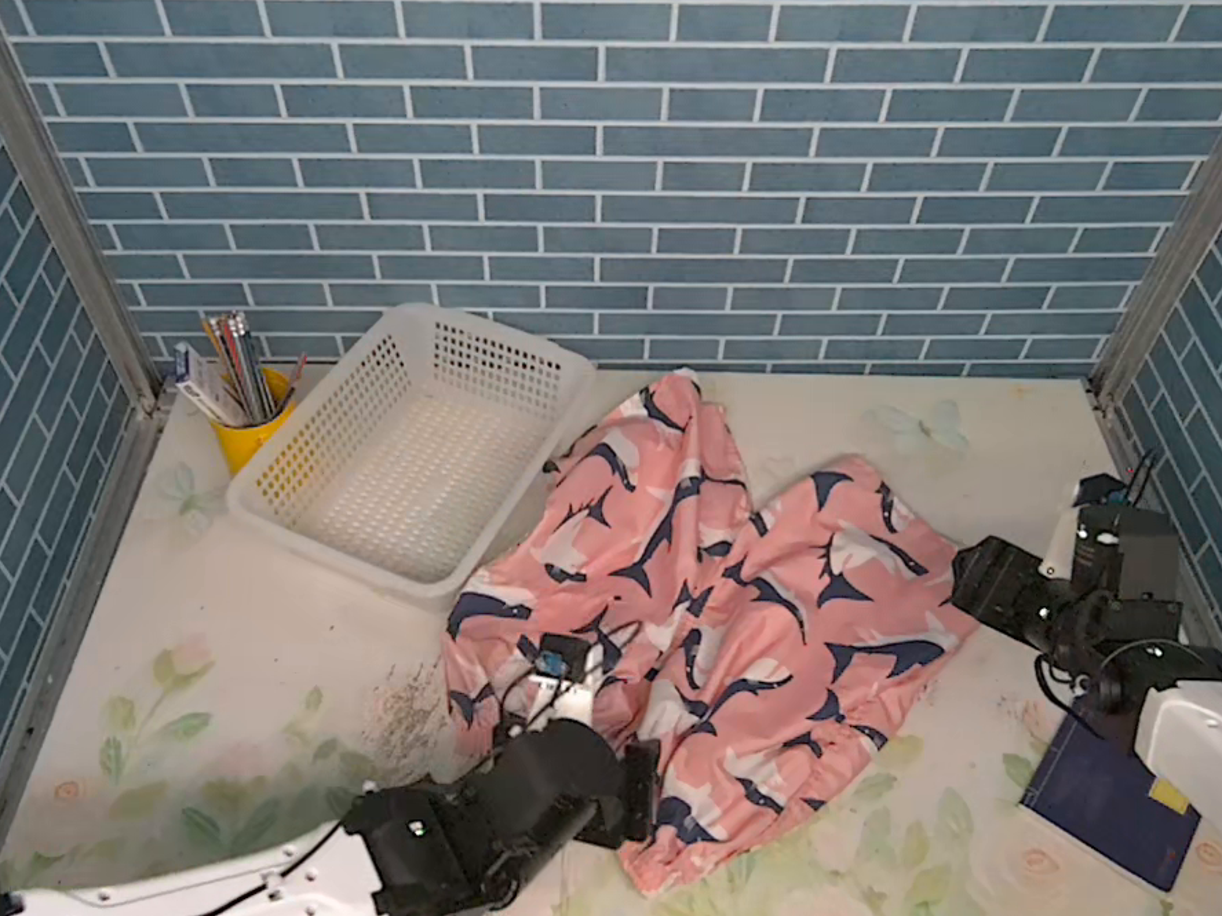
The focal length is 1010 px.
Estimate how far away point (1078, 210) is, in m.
1.089
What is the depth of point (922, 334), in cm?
122.2
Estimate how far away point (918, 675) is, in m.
0.956
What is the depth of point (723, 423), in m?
1.159
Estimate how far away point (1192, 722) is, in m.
0.579
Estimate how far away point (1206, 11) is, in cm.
92.1
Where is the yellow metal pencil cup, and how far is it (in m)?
(237, 442), 1.054 m
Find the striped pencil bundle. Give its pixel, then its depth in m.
(254, 394), 1.069 m
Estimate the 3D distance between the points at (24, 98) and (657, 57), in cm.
60.1
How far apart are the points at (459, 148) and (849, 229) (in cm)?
42.5
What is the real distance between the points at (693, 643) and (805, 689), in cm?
11.3
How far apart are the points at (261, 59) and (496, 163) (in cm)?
24.1
